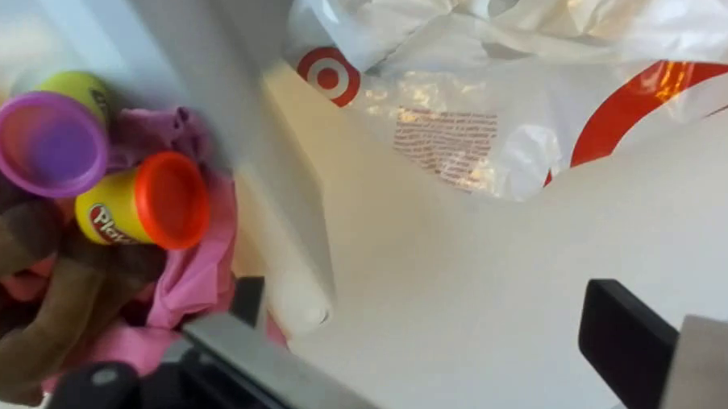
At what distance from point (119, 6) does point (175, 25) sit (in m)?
0.037

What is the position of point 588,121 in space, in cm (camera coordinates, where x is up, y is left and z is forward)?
(5.9, -15.7, 43.2)

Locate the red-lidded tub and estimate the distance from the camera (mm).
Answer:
[143, 200], 277 mm

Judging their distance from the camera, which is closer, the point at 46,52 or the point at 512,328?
the point at 46,52

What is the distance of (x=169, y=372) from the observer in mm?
109

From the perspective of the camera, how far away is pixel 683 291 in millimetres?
696

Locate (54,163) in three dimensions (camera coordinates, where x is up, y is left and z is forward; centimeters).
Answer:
(1.9, 14.3, 26.3)

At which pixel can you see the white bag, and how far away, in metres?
(570, 12), 0.289 metres

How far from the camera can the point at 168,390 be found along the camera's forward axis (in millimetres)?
105

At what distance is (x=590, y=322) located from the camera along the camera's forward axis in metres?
0.165

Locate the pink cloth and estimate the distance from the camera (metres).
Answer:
(199, 278), 0.331 metres

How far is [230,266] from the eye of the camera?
1.167ft

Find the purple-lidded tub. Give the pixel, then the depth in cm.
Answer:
[62, 133], 25.8 cm

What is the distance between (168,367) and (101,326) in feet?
0.852

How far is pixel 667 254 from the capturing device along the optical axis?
0.659 metres

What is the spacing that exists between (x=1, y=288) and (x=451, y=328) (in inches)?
18.29

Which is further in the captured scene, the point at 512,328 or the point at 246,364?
the point at 512,328

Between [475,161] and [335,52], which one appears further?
[475,161]

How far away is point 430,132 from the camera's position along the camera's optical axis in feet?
1.523

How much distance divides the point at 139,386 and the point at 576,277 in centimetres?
61.9

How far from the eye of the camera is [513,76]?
43.8cm
